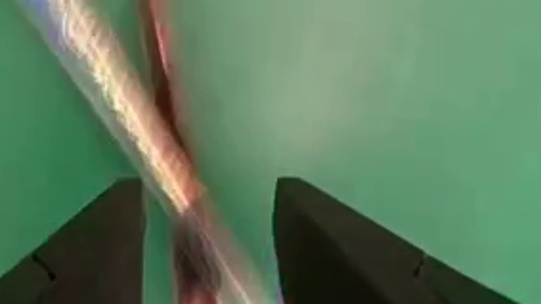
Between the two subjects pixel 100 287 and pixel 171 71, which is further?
pixel 171 71

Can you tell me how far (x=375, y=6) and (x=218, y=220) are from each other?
61mm

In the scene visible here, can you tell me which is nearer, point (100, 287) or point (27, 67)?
point (100, 287)

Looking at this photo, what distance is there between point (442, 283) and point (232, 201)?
72 millimetres

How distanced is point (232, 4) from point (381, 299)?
8.5 centimetres

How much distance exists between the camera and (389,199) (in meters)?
0.153

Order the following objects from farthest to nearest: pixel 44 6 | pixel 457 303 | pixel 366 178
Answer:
pixel 366 178 → pixel 44 6 → pixel 457 303

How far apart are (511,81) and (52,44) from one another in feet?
0.354

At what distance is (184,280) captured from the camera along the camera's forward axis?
5.46 inches

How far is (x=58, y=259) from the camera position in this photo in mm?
71

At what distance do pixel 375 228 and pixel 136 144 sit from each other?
0.206ft

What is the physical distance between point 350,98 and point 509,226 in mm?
50

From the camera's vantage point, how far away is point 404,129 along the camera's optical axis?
153 mm

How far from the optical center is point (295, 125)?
145mm

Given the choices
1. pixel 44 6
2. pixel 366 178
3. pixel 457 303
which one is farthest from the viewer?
pixel 366 178

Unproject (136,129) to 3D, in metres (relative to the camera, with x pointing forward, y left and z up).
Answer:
(0.133, 0.029, 0.005)

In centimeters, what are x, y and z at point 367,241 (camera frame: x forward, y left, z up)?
(8.4, -1.2, -1.1)

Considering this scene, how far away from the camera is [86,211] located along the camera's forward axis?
87 mm

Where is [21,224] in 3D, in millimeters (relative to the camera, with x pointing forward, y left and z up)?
(130, 54, -16)

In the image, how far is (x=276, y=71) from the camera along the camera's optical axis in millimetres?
142

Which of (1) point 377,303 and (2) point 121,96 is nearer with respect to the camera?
(1) point 377,303

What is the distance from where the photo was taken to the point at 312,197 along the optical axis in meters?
0.099

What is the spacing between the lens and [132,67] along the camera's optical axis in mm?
132
